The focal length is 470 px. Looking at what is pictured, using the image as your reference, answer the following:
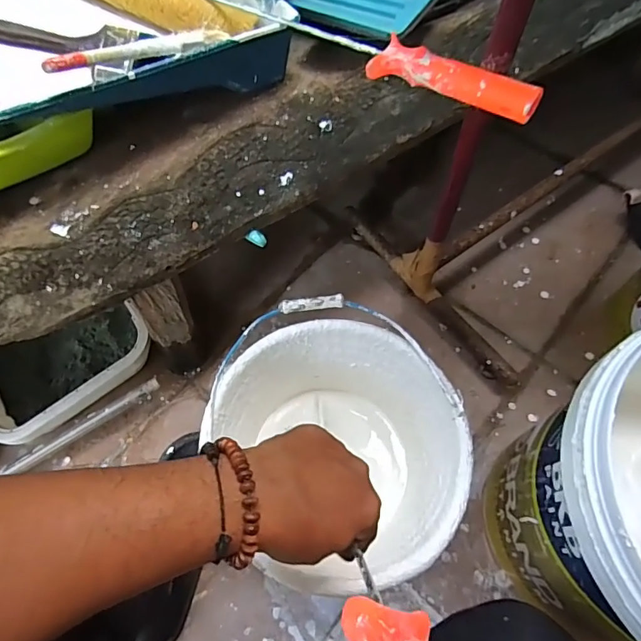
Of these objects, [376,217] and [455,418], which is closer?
[455,418]

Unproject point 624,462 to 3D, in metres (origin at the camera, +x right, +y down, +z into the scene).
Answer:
(0.342, 0.160, 0.561)

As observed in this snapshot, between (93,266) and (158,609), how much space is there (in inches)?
15.55

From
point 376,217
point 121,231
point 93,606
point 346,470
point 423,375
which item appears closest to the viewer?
point 93,606

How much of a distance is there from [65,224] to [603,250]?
855 mm

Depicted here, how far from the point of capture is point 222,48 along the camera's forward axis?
0.491 meters

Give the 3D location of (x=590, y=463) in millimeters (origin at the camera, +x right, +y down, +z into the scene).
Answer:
(206, 109, 378)

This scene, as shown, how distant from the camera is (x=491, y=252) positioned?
86.2cm

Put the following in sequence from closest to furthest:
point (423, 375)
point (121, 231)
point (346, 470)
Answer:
point (346, 470)
point (121, 231)
point (423, 375)

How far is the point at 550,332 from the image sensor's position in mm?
797

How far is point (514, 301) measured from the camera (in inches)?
32.27

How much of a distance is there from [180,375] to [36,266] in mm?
333

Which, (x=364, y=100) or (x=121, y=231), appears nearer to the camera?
(x=121, y=231)

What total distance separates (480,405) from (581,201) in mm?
451

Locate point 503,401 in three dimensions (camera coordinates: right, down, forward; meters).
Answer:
(0.280, 0.124, 0.749)

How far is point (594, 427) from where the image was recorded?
386 mm

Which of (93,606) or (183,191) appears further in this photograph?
(183,191)

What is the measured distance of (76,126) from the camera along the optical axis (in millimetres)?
480

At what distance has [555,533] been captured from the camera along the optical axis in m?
0.455

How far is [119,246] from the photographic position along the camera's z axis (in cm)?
51.3

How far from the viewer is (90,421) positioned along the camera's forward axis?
2.260ft

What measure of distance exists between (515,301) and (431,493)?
40.2cm

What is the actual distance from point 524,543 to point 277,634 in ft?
1.104
